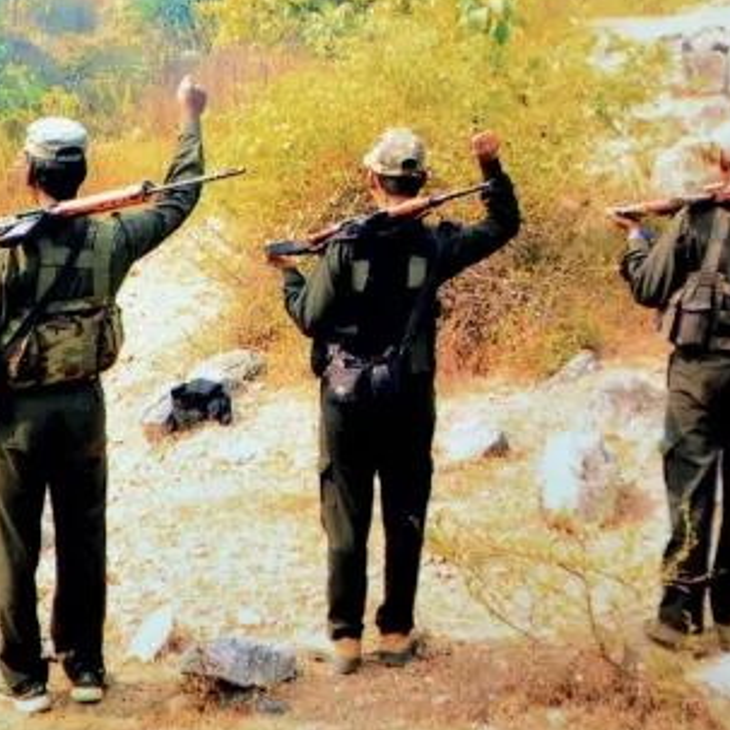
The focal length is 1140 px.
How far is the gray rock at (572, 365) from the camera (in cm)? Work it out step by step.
Edge pixels: (556, 381), (594, 351)
Actual span ≈ 25.2 cm
Apparent span = √((594 - 556)² + (381 - 351)²) = 48 px
Distance from the camera = focal length · actual span / apparent span = 1140 · 25.2 / 48 = 598.5 cm
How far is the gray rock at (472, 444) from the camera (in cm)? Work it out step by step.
Edge pixels: (436, 446), (506, 435)
Actual span ≈ 33.7 cm
Apparent span = √((506 - 436)² + (446 - 435)²) = 71 px
Distance from the camera = focal length · actual span / apparent span = 1140 · 33.7 / 71 = 541.1 cm
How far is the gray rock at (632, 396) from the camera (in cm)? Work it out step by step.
Edge pixels: (595, 396), (662, 396)
Actual span ≈ 32.5 cm
Apparent span = 662 - 595 = 67 px
Distance from the camera = focal length · actual span / apparent span = 1140 · 32.5 / 67 = 553.0 cm
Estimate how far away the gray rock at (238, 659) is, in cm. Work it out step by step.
Edge pixels: (184, 652), (296, 674)
Actual span ≈ 35.9 cm
Apparent span = √((296 - 184)² + (674 - 652)²) = 114 px
Distance from the camera = focal length · actual span / apparent span = 1140 · 35.9 / 114 = 359.0 cm
